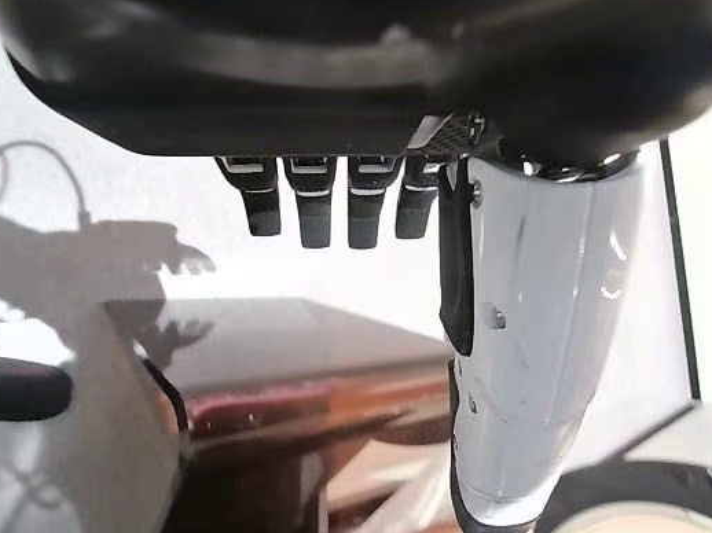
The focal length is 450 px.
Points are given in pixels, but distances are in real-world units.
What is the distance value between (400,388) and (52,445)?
46.6 cm

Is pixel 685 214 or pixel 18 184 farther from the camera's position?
pixel 685 214

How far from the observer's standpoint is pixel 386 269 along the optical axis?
2.690ft

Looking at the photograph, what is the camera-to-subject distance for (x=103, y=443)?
21.79 inches

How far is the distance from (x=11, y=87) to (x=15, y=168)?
0.301 feet

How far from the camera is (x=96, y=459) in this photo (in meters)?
0.55

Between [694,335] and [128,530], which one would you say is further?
[694,335]

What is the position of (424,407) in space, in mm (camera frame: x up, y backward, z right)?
(-105, -331, 51)

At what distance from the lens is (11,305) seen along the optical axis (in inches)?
19.71

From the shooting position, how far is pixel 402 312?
2.762ft

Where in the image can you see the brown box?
[290,349]

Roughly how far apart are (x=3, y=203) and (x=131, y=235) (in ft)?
0.45

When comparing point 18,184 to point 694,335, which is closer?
point 18,184

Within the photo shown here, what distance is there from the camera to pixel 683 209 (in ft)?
5.06

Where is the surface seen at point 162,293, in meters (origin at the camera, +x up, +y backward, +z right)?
(-0.037, -0.590, -0.259)

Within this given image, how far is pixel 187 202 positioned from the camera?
0.61 metres

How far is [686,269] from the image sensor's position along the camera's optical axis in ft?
5.21

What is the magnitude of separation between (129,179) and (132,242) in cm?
8.1
